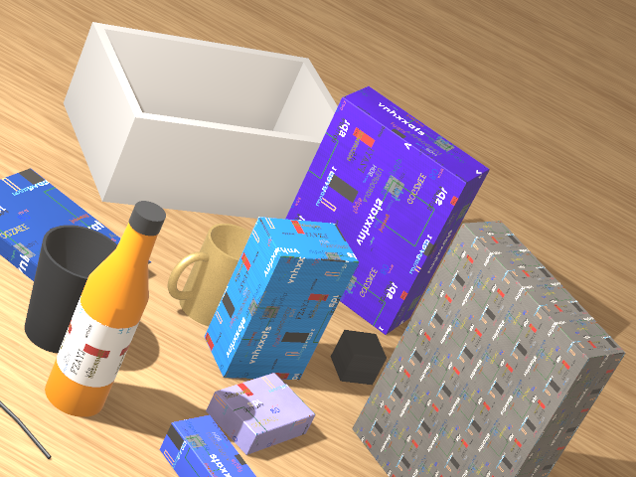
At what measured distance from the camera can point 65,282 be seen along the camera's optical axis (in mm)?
1581

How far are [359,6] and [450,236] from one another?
0.84m

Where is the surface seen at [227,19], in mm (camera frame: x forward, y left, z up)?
(2397, 133, 321)

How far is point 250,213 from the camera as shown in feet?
6.50

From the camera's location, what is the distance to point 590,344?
1.50 meters

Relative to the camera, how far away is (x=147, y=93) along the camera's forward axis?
205.1 centimetres

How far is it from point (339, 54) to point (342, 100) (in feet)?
2.06

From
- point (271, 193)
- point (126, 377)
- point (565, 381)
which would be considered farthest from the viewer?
point (271, 193)

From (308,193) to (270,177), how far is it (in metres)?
0.08

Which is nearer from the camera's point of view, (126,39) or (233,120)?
(126,39)

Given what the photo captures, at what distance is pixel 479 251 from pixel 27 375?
0.46m

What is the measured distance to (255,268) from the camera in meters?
1.67

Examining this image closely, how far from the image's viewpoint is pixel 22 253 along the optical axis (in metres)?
1.72

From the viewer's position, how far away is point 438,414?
1.63m

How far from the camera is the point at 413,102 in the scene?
2415mm

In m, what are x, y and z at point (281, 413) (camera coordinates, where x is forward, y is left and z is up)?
(1.656, 0.037, -0.178)

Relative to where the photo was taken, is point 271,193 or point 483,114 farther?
point 483,114
